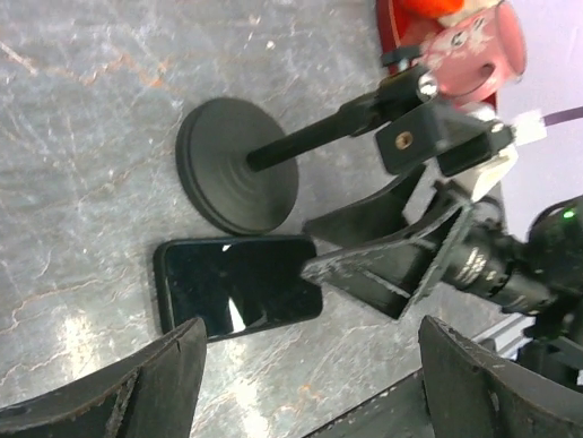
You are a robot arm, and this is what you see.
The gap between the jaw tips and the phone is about 7.8 inches.
